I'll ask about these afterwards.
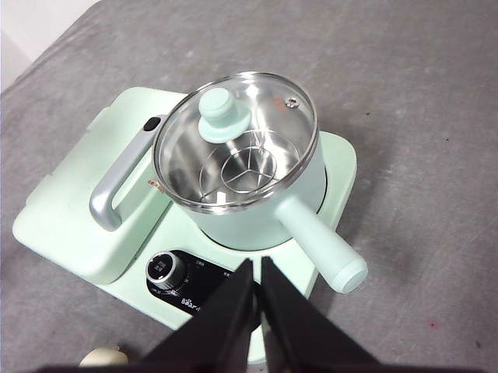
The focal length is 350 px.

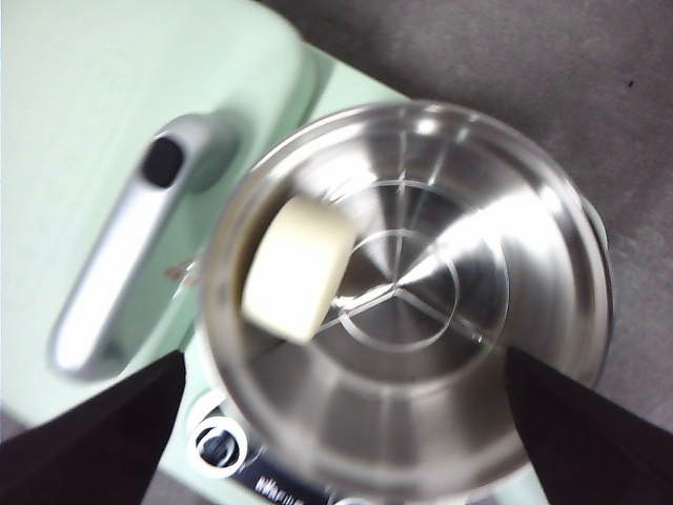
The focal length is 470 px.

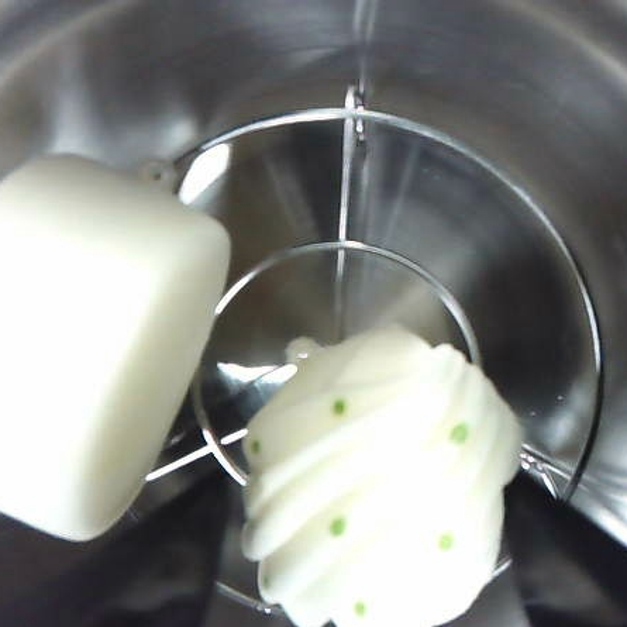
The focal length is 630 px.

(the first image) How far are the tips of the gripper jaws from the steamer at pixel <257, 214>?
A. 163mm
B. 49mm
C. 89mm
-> A.
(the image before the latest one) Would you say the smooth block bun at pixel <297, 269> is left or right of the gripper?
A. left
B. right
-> A.
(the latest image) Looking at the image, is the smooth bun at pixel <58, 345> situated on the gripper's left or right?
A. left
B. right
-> A.
